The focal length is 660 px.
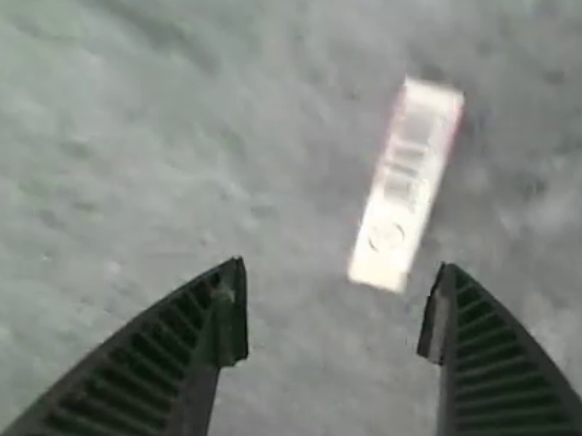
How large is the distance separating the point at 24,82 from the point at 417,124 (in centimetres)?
10.9

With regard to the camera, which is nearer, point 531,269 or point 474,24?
point 474,24

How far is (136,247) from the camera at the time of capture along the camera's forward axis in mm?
200

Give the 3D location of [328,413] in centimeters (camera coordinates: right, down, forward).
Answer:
(1.3, 6.5, 22.2)

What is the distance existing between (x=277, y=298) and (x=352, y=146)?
54mm

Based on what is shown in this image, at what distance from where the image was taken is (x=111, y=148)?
0.620 ft

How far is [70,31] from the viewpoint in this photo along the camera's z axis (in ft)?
0.580

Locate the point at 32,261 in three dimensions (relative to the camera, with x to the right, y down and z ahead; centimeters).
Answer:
(-7.8, 1.3, 20.1)

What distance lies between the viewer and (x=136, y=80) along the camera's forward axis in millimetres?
182

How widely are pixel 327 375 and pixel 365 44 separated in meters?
0.106

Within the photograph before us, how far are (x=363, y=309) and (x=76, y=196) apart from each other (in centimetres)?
9.4

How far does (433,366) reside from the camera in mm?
217

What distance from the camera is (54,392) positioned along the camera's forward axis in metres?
0.093

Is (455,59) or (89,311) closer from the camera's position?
(455,59)

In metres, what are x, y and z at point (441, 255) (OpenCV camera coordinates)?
(0.046, 0.012, 0.203)

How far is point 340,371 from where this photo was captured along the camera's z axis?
0.217 metres

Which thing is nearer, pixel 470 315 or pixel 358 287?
pixel 470 315

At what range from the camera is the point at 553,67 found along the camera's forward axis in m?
0.183

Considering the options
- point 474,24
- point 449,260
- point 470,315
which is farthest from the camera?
point 449,260

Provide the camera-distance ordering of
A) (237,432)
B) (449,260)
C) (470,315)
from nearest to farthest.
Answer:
1. (470,315)
2. (449,260)
3. (237,432)

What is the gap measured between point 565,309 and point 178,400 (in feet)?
0.504

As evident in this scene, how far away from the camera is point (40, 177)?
0.628 feet
